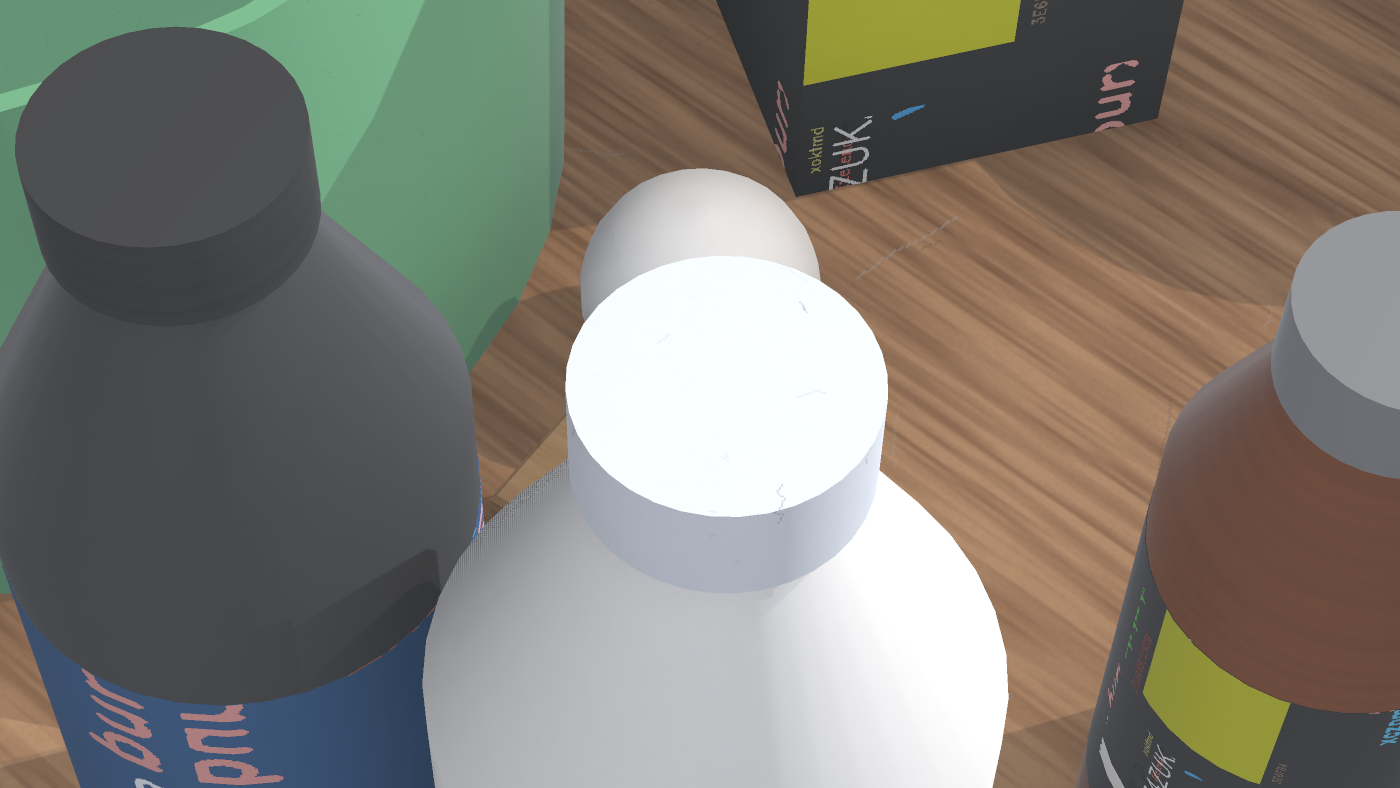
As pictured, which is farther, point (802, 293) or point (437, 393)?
point (437, 393)

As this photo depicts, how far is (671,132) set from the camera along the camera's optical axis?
0.505m

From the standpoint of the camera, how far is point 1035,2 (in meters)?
0.472

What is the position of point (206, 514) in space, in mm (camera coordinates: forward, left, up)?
(302, 54, -13)

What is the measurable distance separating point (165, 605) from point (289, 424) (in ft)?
0.085

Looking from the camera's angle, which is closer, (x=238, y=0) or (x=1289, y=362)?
(x=1289, y=362)

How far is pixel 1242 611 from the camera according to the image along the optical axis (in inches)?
13.48

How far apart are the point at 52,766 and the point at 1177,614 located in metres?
0.179

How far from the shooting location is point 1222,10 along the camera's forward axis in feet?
1.723

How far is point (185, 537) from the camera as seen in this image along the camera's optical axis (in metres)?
0.303

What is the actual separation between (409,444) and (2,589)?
0.510ft

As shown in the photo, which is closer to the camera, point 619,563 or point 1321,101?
point 619,563

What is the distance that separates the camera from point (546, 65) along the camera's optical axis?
1.491 ft

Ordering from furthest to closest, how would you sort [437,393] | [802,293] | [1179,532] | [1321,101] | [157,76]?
[1321,101] → [1179,532] → [437,393] → [157,76] → [802,293]

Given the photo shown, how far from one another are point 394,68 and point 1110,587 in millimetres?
145

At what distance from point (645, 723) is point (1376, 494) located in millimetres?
104

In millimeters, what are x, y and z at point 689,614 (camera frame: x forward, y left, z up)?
(266, 1, -21)

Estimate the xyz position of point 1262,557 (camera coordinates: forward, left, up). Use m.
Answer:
(0.338, -0.069, -0.020)

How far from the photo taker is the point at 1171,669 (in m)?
0.364

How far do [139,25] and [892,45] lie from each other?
0.470ft

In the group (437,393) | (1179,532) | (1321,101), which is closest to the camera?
(437,393)

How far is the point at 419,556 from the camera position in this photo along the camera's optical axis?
0.319m

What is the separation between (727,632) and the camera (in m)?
0.266
